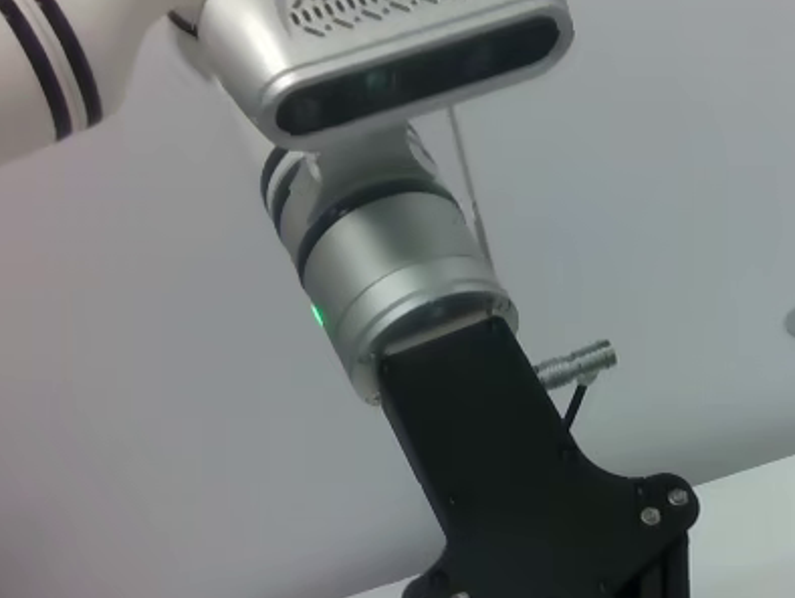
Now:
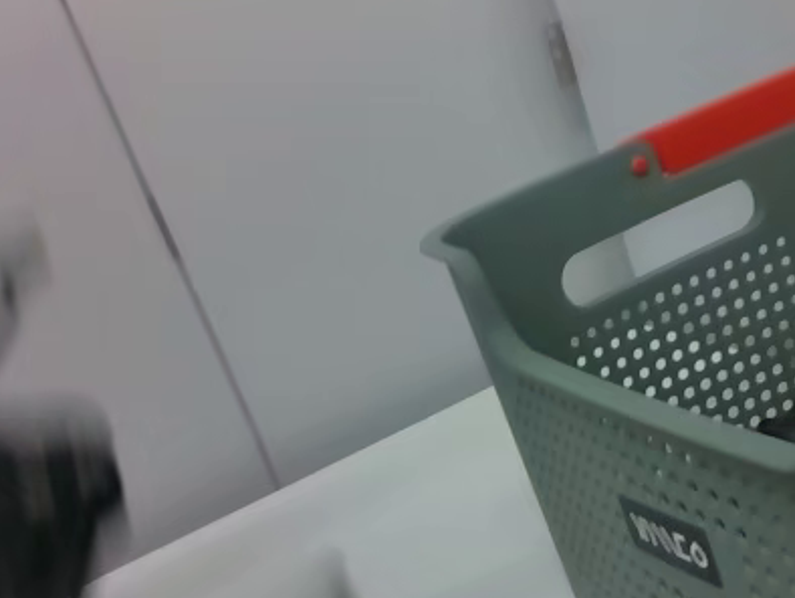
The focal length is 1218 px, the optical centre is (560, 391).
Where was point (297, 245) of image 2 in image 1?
[614, 283]
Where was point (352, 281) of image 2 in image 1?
[662, 326]
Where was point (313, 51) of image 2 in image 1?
[664, 88]
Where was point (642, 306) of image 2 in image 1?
out of view
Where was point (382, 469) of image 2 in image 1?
hidden
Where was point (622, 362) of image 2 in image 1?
out of view
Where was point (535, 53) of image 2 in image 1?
out of view
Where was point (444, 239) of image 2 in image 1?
out of view
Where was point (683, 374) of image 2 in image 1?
out of view
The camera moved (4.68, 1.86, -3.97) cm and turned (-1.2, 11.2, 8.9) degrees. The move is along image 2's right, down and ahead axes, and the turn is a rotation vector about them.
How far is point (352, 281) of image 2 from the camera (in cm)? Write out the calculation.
Match in image 1: (662, 326)
Lens distortion: small
With the camera's turn undone = (662, 326) rotated by (1.2, -11.2, -8.9) degrees = (411, 304)
Shift in x = 411 - 352 = 59 px
Pixels from centre = 411 - 560 = -149 px
Depth = (focal length * move right - pixels from centre * move ahead) / shift = (1218 * 4.68 - (-149) * (-3.97)) / 59 = (5700.24 - 591.53) / 59 = 5108.71 / 59 = 86.6 cm
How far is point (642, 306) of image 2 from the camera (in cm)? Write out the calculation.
Match in image 1: out of view, so can't triangulate
Depth by eye ≈ 58.4 cm
